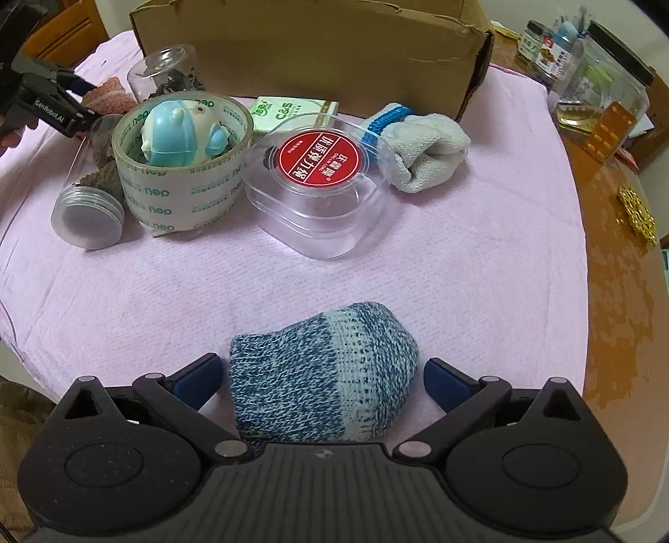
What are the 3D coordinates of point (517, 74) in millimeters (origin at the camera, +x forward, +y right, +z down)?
(280, 256, -279)

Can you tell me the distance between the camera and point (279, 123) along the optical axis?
0.19 m

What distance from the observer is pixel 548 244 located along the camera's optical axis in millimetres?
178

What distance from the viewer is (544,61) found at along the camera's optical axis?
0.26 metres

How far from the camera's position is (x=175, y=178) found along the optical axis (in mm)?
132

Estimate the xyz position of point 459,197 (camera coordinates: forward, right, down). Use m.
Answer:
(0.190, 0.092, -0.059)

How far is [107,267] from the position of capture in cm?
16.9

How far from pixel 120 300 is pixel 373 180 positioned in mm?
177

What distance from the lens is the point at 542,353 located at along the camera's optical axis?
0.487ft

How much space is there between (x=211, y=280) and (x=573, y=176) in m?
0.32

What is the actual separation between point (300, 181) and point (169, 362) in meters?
0.12

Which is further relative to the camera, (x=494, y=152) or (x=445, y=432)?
(x=494, y=152)

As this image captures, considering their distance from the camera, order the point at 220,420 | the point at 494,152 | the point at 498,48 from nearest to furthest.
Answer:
1. the point at 220,420
2. the point at 494,152
3. the point at 498,48

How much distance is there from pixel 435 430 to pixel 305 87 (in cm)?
23.9

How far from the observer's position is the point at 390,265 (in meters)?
0.17

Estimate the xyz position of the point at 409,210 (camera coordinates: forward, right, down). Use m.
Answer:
(0.184, 0.054, -0.046)

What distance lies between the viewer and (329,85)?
0.20 meters

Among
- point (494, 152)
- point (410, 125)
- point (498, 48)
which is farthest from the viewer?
point (498, 48)

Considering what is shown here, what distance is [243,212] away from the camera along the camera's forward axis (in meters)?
0.18

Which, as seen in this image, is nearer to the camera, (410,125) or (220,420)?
(220,420)

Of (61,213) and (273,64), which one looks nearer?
(61,213)

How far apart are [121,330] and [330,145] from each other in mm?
158
